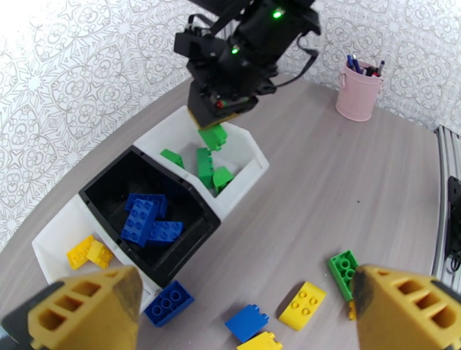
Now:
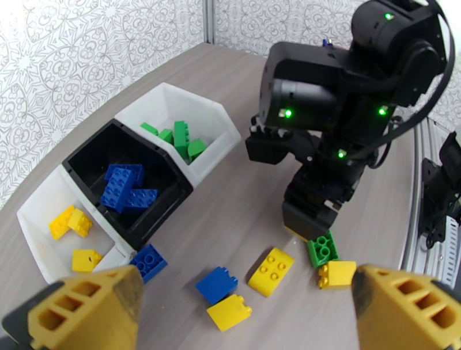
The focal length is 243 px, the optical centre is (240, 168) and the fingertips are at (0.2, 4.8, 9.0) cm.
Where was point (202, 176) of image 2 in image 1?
[230, 208]
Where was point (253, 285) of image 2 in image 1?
[284, 320]
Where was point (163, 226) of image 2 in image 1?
[189, 262]
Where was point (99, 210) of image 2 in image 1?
[121, 248]
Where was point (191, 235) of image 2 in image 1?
[218, 270]
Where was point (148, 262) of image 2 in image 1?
[174, 298]
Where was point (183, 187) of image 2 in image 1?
[210, 222]
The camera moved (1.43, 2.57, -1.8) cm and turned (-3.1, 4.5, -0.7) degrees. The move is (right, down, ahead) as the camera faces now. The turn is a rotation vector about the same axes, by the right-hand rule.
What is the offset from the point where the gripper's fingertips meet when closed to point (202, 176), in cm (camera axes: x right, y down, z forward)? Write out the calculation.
Same point in image 1: (230, 208)
Lens distortion: small
Without the rotation = (230, 208) rotated by (3.1, -4.5, 0.7) degrees = (211, 195)
Disparity in y = 195 - 176 = 19 px
Pixels from centre = 195 - 168 = 27 px
Depth = (focal length * move down - pixels from centre * move ahead) / disparity = (243 * 2.57 - 27 * (-1.8)) / 19 = (624.51 - (-48.6)) / 19 = 673.11 / 19 = 35.4 cm
Right of the camera = (x - centre x) * depth / focal length = (202 - 240) * 35.4 / 243 = -5.5 cm
Down from the camera = (y - centre y) * depth / focal length = (176 - 168) * 35.4 / 243 = 1.2 cm
Offset = (right, down, depth) - fingertips = (-5.5, 1.2, 35.4) - (0.2, 4.8, 9.0) = (-5.7, -3.6, 26.4) cm
If I closed now, would that point be between the fingertips? no
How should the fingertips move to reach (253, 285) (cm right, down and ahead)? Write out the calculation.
Same point in image 1: (284, 320)
Lens distortion: too large to triangulate
Estimated depth: about 26.9 cm
Right of the camera: about 1.6 cm
Down from the camera: about 14.3 cm
Offset = (right, down, depth) - fingertips = (1.6, 14.3, 26.9) - (0.2, 4.8, 9.0) = (1.4, 9.5, 17.9) cm
If I closed now, would that point be between the fingertips? no
